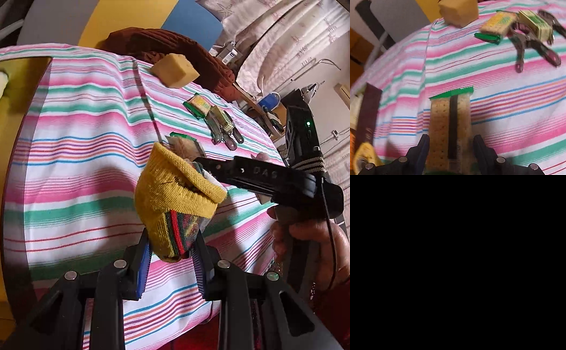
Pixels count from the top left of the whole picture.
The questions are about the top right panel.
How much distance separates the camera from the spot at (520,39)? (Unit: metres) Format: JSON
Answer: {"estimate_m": 0.151}
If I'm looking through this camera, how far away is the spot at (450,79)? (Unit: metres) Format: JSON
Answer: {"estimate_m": 0.180}
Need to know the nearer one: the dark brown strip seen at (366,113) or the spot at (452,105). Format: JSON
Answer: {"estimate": "spot at (452,105)"}
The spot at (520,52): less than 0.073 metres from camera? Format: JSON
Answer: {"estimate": false}
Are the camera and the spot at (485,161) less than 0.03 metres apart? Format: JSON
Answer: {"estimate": false}
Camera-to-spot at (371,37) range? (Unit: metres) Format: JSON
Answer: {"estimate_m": 1.042}
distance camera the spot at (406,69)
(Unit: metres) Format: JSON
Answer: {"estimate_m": 0.238}
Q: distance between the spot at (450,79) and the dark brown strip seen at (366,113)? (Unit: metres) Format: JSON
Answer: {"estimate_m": 0.204}
